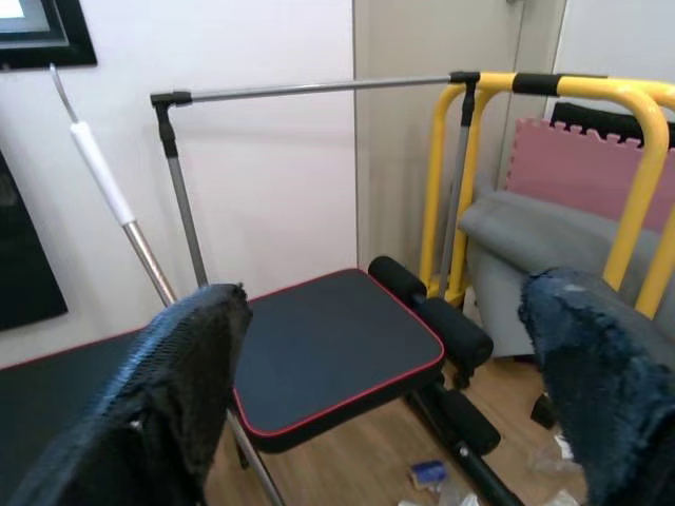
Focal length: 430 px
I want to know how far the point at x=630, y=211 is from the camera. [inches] Around 29.2 inches.
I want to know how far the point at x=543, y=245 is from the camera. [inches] Around 41.4 inches.
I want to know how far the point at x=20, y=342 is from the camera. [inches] Around 35.9 inches.
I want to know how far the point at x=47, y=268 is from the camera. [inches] Around 33.3 inches.
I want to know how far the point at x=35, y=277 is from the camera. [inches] Around 33.0 inches.
